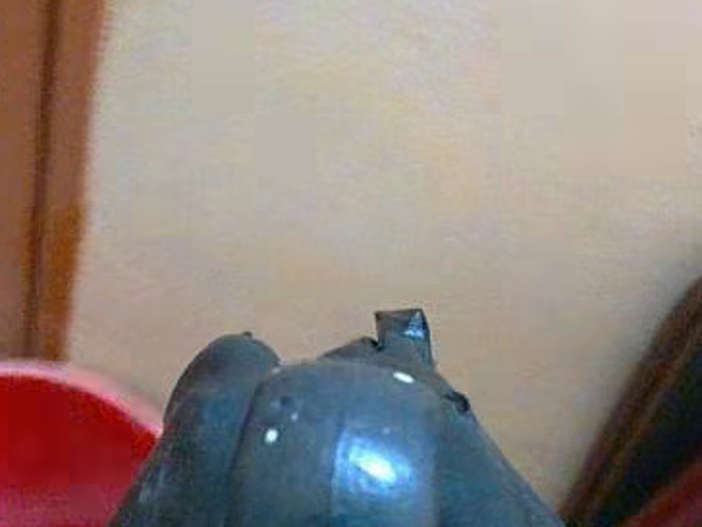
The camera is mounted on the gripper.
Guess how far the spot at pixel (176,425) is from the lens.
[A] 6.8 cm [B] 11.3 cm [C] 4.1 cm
A
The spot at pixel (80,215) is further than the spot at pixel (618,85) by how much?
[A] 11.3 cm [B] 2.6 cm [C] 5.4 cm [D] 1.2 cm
A
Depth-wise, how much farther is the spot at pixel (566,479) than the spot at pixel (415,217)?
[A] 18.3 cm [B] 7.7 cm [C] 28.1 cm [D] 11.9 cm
D
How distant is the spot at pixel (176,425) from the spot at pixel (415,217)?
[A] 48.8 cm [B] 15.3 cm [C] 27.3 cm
A
